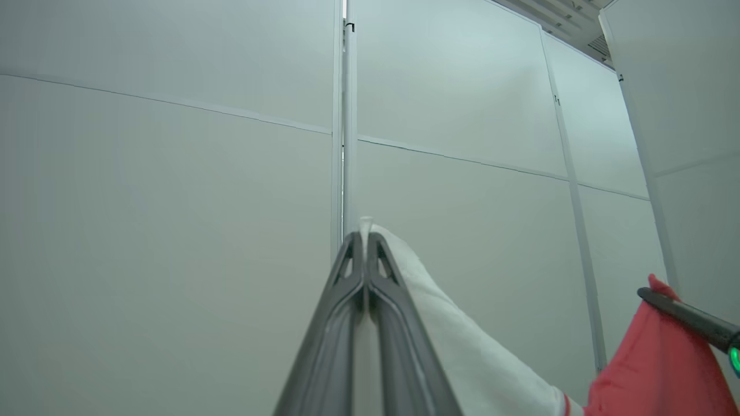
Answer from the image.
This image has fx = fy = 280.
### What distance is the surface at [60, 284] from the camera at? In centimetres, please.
39.9 cm

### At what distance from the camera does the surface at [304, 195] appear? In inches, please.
21.5 in

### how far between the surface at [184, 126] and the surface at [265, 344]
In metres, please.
0.402 m

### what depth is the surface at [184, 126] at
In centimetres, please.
48.3 cm

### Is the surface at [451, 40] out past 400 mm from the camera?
yes

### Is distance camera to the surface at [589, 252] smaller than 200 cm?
yes

